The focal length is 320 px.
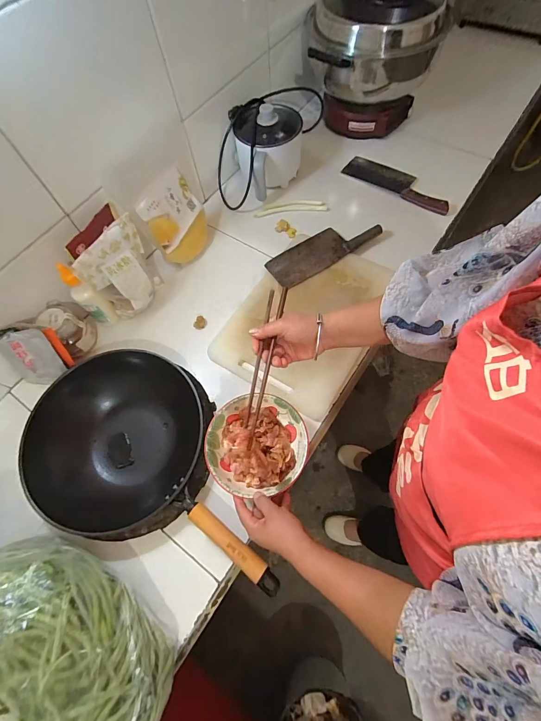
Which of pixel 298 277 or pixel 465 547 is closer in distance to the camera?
pixel 465 547

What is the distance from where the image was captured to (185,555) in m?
0.554

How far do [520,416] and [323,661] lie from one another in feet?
4.094

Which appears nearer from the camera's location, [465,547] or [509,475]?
[509,475]

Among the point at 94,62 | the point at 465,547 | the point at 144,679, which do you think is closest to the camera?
the point at 465,547

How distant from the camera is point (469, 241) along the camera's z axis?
0.444 m

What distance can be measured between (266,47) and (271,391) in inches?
32.02

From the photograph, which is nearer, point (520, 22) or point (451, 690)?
point (451, 690)

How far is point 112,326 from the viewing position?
0.735 meters

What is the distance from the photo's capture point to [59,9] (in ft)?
1.597

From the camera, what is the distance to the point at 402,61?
2.373ft

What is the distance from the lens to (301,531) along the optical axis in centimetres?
44.9

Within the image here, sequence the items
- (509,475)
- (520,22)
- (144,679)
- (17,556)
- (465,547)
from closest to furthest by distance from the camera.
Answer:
(509,475), (465,547), (144,679), (17,556), (520,22)

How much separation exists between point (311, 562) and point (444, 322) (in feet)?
1.135

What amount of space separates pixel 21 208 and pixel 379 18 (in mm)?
844

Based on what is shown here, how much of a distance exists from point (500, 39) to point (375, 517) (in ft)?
5.429

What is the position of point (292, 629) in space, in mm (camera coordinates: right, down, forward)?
(73, 890, 1066)

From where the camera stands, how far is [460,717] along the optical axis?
0.897ft

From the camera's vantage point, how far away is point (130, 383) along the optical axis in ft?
1.986

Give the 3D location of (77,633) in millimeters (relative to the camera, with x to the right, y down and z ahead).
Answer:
(-254, 359, 424)

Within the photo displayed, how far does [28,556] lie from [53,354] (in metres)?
0.345

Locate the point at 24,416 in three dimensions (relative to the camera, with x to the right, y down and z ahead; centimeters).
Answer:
(-50.6, 11.6, 66.2)

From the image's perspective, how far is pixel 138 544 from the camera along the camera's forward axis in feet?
1.840
